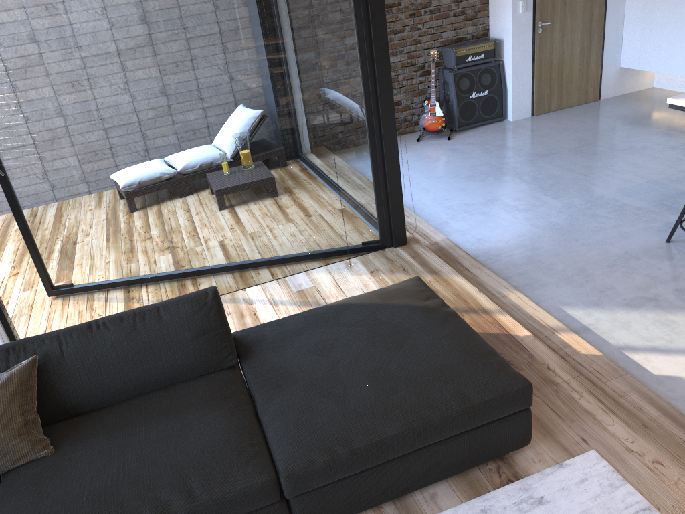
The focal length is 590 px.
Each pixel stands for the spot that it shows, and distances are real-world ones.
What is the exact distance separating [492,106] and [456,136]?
2.09 feet

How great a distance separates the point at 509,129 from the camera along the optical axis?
22.5 ft

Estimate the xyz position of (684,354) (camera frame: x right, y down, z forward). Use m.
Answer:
(1.78, 0.46, 3.08)

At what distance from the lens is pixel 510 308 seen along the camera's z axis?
3485 millimetres

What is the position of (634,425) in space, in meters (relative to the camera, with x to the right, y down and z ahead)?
(1.20, 0.66, 2.44)

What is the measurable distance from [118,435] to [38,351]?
0.48m

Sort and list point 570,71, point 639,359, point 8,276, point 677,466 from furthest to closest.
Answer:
point 570,71, point 8,276, point 639,359, point 677,466

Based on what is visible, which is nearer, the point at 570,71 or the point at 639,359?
the point at 639,359

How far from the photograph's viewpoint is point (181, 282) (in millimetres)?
4209

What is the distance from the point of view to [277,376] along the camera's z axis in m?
2.46

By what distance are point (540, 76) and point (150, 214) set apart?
5.07m

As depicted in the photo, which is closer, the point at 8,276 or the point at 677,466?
the point at 677,466

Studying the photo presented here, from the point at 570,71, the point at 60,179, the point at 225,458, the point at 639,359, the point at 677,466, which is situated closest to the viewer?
the point at 225,458

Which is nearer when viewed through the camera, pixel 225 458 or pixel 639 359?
pixel 225 458

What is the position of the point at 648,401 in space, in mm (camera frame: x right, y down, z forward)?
(1386, 612, 2686)

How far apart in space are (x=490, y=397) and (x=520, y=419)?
19 centimetres

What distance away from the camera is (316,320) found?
109 inches

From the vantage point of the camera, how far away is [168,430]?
7.33 ft

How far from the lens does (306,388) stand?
92.8 inches

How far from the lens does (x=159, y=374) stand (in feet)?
8.03

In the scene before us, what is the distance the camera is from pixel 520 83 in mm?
6955

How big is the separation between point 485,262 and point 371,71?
155cm

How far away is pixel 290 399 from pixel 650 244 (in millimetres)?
3029
